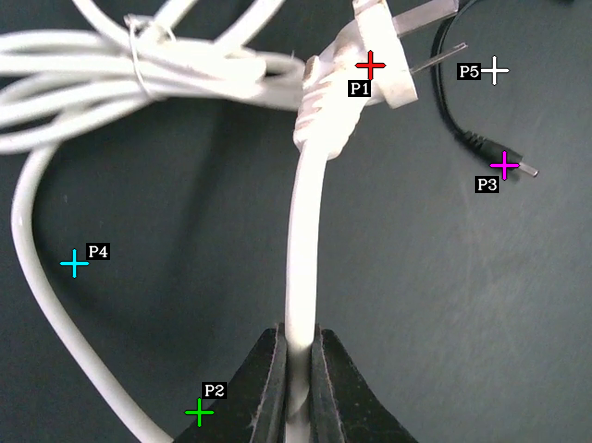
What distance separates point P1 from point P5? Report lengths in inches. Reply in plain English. 4.2 inches
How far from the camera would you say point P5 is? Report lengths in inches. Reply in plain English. The depth is 6.6 inches.
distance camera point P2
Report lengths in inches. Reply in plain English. Depth: 6.6 inches.
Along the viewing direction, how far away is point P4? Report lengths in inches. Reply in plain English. Looks like 6.8 inches.
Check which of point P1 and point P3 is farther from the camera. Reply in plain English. Point P3 is the more distant one.
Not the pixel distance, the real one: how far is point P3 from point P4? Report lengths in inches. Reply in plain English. Roughly 8.2 inches.
